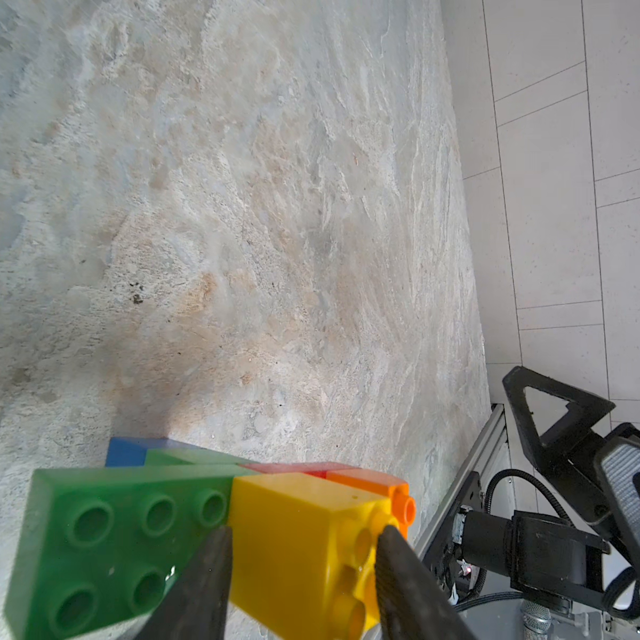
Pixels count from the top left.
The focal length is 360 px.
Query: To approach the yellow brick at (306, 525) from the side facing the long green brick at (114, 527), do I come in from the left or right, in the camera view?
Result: left
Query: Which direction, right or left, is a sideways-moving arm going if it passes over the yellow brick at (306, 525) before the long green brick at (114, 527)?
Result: left
